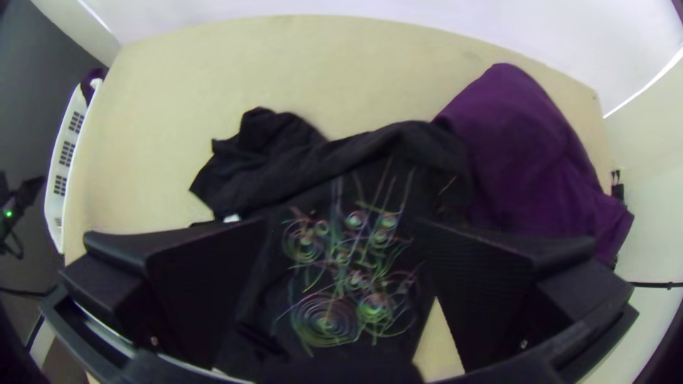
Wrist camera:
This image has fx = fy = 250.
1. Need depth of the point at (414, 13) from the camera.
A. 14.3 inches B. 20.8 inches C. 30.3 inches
A.
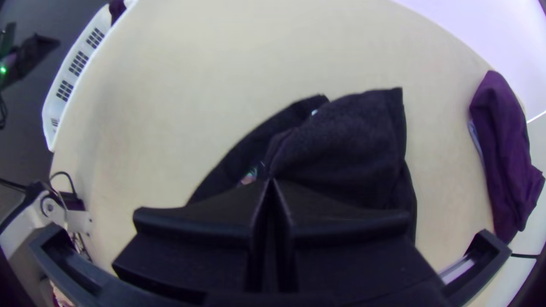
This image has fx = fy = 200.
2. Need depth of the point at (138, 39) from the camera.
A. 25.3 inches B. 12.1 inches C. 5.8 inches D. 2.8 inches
B.
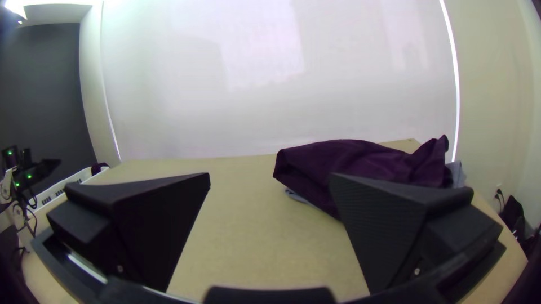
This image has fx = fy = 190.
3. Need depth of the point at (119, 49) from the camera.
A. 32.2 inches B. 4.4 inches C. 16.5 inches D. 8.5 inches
A.
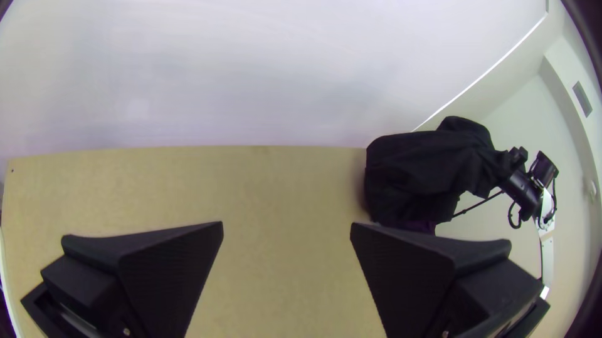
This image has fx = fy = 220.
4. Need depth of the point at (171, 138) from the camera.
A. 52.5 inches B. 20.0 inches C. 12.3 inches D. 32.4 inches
B.
